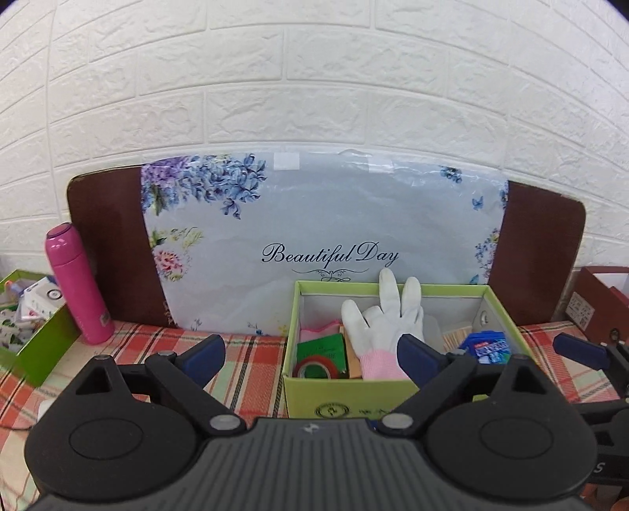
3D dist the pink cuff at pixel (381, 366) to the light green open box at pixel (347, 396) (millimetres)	52
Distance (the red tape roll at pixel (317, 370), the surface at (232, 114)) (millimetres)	313
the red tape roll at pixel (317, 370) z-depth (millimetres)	315
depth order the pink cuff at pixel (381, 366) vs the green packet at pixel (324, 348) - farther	green packet
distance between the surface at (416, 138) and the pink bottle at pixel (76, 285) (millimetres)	505
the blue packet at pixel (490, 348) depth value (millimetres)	268
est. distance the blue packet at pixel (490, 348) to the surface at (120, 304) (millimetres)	533
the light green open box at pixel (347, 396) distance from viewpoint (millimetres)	254
